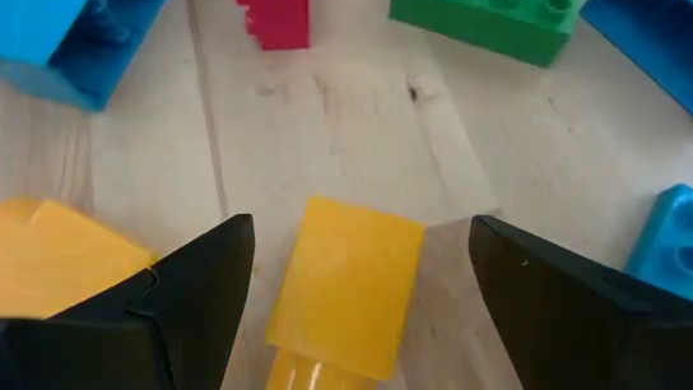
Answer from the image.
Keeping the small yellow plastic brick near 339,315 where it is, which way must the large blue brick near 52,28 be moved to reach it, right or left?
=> right
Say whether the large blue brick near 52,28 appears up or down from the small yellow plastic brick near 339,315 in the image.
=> up
